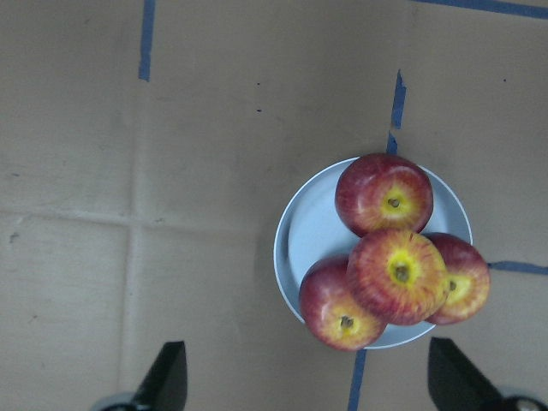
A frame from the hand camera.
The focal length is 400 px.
With respect to the fingers, the pale blue-grey plate @ (313, 232) is located on the right.
With respect to the fingers, the apple @ (396, 276) is located on the right.
Only counting the approach direction, the apple @ (396, 276) is forward of the fingertip plane by 0.116 m.
The axial distance from the jaws to the pale blue-grey plate @ (313, 232) is 0.219 m.
In the gripper's frame, the pale blue-grey plate @ (313, 232) sits relative to its pointing line, up or down, at 0.011 m up.
